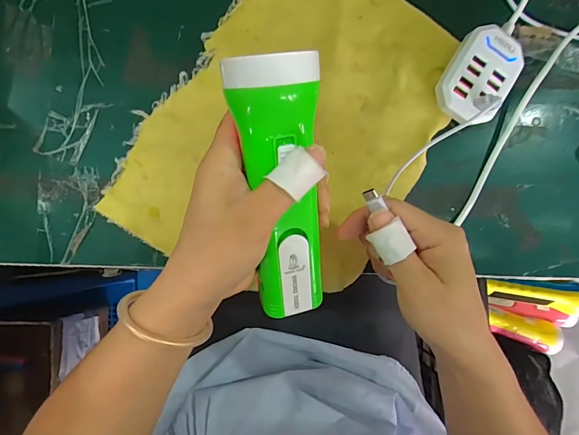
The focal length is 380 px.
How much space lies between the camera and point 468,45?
29.8 centimetres

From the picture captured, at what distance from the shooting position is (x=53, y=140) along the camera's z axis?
12.14 inches

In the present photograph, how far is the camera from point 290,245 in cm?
23.1

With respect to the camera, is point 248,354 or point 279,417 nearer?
point 279,417

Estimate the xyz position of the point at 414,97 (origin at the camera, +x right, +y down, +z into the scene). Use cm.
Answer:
(10.6, -10.2, 32.0)

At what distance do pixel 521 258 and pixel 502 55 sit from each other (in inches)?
6.70

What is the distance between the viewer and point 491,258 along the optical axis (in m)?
0.33

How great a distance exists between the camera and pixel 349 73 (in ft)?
1.05

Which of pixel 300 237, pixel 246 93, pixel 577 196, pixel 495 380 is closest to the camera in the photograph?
pixel 246 93

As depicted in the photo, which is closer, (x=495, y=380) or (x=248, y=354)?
(x=495, y=380)

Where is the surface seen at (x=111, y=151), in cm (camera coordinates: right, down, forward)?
(-14.6, -5.5, 31.0)

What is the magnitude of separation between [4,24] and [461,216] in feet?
1.36

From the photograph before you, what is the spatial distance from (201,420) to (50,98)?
0.32 meters

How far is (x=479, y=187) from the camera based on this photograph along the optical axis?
325 mm

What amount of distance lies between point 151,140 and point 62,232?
0.10 metres

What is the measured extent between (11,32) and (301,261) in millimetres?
308

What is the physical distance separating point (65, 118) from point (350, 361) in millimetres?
362

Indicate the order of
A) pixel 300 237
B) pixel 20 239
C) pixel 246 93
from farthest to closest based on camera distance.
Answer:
pixel 20 239 → pixel 300 237 → pixel 246 93

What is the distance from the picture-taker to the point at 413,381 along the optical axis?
1.412 ft

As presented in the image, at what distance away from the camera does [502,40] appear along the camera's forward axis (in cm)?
30.0

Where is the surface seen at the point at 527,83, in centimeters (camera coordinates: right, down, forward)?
(20.3, -11.5, 32.3)

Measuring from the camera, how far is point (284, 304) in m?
0.24

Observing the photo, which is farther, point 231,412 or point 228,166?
point 231,412
